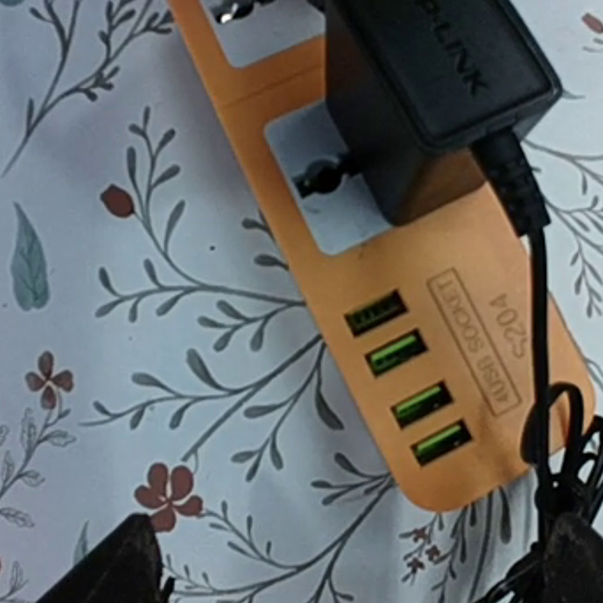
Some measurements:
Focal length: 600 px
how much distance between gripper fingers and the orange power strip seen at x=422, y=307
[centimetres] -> About 5.3 centimetres
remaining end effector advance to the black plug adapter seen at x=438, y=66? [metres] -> About 0.026 metres
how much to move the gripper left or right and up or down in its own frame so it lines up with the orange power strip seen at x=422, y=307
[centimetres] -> Right 1.4 centimetres / up 2.1 centimetres
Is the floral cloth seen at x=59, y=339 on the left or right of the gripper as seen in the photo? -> Left
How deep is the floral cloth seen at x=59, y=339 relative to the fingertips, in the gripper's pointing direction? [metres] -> About 0.065 metres
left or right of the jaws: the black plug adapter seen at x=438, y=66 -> Right
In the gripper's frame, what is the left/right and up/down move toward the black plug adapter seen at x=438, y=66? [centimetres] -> Right 1.2 centimetres / up 7.4 centimetres
